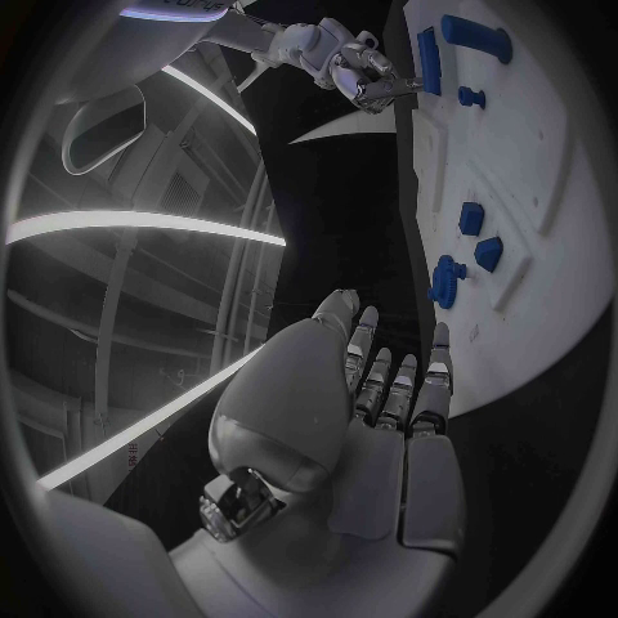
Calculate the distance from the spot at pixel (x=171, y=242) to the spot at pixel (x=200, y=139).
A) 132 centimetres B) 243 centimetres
A) 132 centimetres
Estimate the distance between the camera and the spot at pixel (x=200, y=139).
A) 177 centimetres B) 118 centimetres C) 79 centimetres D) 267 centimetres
A) 177 centimetres
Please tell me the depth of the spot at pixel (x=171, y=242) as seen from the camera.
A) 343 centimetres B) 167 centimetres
B) 167 centimetres
